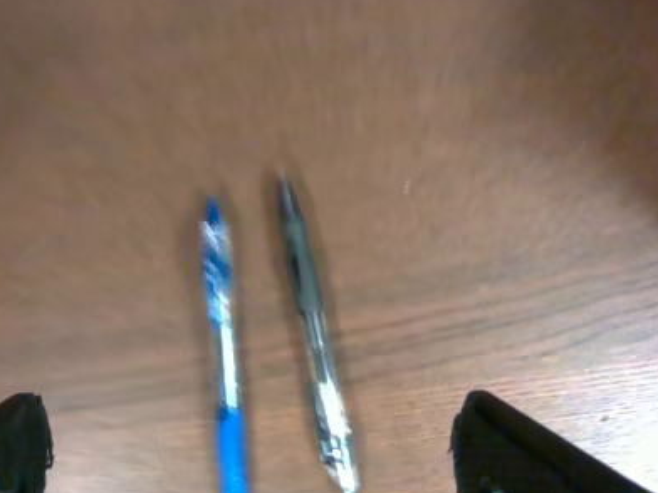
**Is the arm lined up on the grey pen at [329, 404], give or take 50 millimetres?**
no

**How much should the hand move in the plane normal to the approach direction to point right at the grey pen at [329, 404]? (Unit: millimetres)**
right by 29 millimetres, down by 94 millimetres

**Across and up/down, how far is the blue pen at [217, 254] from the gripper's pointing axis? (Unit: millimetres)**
left by 18 millimetres, down by 36 millimetres

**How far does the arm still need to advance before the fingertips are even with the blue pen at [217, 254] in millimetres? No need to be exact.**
around 128 millimetres

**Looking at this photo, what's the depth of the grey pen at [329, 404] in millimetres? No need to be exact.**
around 228 millimetres

